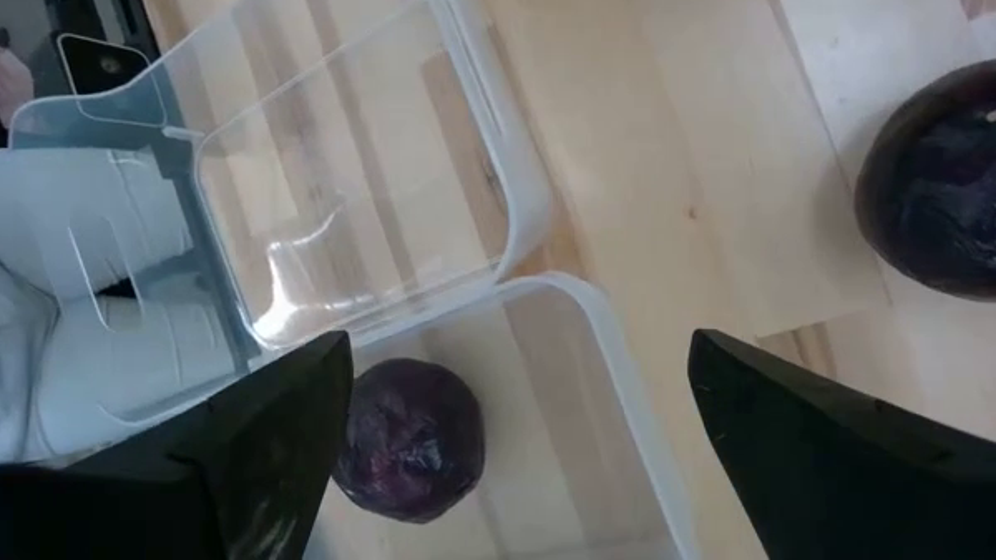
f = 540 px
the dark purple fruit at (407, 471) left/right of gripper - left
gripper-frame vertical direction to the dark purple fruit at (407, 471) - down
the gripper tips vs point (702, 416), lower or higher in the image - higher
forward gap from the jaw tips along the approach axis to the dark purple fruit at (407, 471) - 0.066 m
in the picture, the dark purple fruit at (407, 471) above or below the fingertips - below
